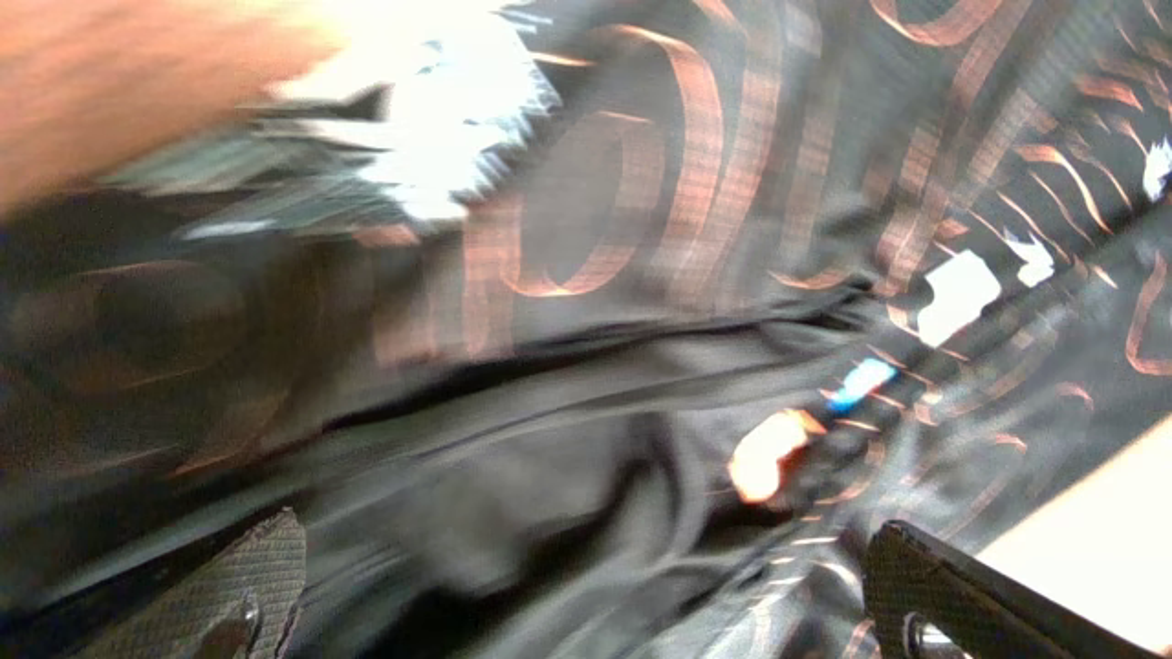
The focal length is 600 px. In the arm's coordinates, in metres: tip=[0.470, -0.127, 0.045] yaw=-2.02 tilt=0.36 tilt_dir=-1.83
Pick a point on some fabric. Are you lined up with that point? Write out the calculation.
Fabric: at (486, 390)
Where the gripper would land: (511, 403)
Error right in the picture ~ -0.006 m
Error up in the picture ~ 0.004 m
Picture right, in the arm's axes = (cos(yaw), sin(yaw)) = (cos(-2.02), sin(-2.02)) = (-0.434, -0.901)
Picture up, in the arm's axes = (-sin(yaw), cos(yaw)) = (0.901, -0.434)
Move = error right * picture right + error up * picture up = -0.006 * (-0.434, -0.901) + 0.004 * (0.901, -0.434) = (0.006, 0.004) m
Target = tip + move = (0.470, -0.127) + (0.006, 0.004) = (0.476, -0.123) m
Distance to move = sqrt(0.006**2 + 0.004**2) = 0.007 m
Lined up (within 0.02 m)? 0.007 < 0.02, so yes
